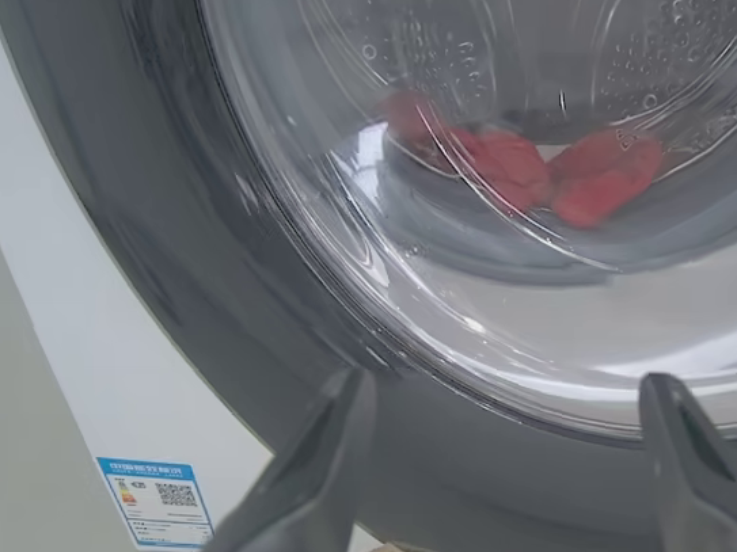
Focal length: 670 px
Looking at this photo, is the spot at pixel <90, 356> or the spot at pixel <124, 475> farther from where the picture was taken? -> The spot at pixel <124, 475>.
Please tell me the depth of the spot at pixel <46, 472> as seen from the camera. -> Approximately 62.7 centimeters.
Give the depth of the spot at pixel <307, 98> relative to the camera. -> Approximately 32.4 centimeters.
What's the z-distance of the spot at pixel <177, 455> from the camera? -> Approximately 47.3 centimeters.
